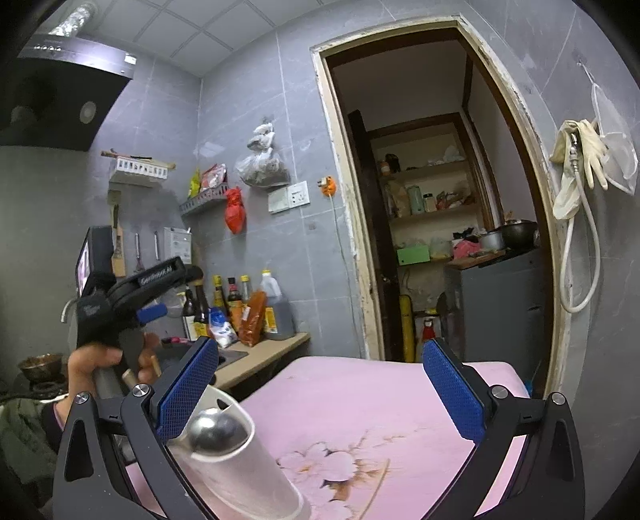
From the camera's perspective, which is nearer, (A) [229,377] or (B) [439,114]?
(A) [229,377]

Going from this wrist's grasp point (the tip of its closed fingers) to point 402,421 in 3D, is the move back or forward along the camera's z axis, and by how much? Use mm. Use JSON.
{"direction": "forward", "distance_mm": 151}

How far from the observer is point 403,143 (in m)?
1.92

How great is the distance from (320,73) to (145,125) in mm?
851

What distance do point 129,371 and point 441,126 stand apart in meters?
2.36

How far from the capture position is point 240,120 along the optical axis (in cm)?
98.1

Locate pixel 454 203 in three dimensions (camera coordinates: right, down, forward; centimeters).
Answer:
(112.8, -52.5, 175.7)

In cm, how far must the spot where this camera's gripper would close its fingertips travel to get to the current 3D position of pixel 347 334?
73.9

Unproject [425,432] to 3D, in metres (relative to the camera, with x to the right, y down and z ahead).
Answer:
(0.139, 0.214, 0.243)

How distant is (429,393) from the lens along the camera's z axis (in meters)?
0.33

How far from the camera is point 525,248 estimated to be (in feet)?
2.86

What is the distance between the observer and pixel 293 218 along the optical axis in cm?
89.0

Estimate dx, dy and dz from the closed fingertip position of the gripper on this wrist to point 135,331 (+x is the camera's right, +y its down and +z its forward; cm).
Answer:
(-17.6, 2.5, 5.4)

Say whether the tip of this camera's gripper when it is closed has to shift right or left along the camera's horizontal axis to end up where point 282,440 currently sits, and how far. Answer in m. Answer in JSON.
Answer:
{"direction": "left", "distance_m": 0.051}

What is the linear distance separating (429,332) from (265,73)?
1.86 metres

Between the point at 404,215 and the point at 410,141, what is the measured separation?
0.71 meters

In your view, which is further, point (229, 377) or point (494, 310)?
point (494, 310)

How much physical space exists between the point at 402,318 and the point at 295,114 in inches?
57.74

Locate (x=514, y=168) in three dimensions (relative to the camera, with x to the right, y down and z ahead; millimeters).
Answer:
(1098, -549, 960)

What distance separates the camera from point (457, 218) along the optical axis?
1.78 m

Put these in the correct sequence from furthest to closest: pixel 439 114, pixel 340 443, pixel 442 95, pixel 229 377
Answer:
pixel 439 114 → pixel 442 95 → pixel 229 377 → pixel 340 443

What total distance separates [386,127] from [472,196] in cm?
95.5

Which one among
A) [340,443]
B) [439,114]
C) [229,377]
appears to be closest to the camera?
[340,443]

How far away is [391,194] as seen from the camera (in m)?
1.95

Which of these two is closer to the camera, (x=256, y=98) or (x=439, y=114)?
(x=256, y=98)

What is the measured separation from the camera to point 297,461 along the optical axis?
0.23 metres

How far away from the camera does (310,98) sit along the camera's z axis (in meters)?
0.83
